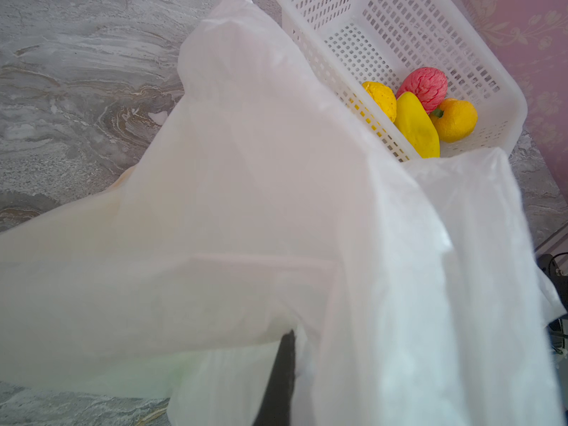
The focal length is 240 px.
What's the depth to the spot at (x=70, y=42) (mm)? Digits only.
291
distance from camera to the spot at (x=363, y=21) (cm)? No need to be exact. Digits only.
42
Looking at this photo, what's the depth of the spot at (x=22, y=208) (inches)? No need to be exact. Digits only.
10
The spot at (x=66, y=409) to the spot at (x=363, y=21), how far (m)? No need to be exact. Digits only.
0.62
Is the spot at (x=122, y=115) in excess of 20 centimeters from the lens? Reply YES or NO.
YES
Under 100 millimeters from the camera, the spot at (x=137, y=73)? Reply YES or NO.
NO
